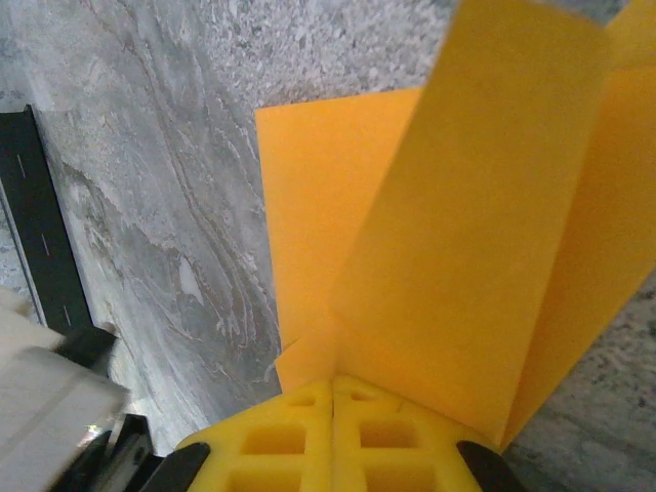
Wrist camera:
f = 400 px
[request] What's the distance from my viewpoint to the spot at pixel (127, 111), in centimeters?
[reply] 16.7 cm.
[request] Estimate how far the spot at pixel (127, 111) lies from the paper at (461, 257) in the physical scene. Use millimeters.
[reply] 161 mm.
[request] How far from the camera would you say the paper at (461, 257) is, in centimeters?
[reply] 6.1 cm.
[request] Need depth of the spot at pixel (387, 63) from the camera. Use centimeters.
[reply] 6.2 cm.
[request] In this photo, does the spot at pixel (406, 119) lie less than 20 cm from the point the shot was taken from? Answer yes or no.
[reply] Yes.
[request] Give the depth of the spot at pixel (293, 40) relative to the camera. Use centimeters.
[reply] 7.8 cm.
